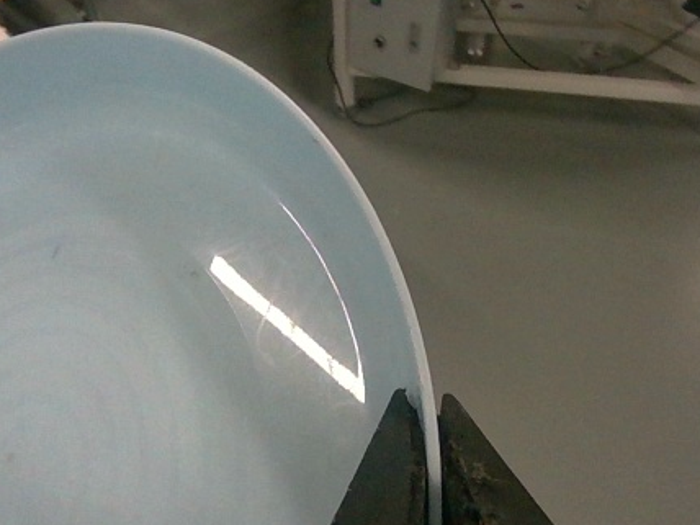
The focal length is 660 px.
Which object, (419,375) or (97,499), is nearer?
(419,375)

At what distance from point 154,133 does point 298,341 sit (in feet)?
0.189

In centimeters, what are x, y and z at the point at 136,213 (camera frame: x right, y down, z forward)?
(-4.6, -1.0, 14.1)

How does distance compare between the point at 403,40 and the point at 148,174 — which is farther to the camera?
the point at 403,40

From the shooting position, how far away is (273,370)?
119mm

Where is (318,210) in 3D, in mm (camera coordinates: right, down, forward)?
(-5, -9, 113)

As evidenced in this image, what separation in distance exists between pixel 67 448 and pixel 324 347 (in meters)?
0.059

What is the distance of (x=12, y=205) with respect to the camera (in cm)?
14.9

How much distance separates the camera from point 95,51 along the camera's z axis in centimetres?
13.8

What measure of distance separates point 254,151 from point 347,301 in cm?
3.8

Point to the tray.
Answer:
(74, 349)

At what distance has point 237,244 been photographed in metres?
0.128

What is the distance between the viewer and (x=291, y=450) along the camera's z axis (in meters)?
0.113

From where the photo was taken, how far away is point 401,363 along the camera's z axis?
0.301 feet

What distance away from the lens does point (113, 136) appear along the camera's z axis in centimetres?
14.4

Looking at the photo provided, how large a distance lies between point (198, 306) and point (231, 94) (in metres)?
0.042

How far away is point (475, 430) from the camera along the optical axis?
8.5cm
